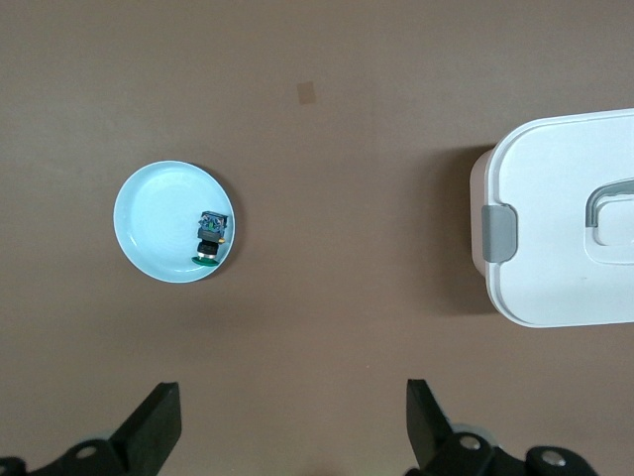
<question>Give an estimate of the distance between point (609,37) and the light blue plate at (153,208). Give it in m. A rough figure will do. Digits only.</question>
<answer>0.70</answer>
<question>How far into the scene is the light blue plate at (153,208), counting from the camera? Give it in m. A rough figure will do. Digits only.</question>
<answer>0.59</answer>
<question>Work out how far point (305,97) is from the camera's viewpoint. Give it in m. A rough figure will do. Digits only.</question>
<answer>0.55</answer>
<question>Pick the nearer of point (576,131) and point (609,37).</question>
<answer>point (576,131)</answer>
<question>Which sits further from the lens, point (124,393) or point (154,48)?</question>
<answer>point (124,393)</answer>
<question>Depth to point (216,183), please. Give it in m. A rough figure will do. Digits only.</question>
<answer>0.57</answer>
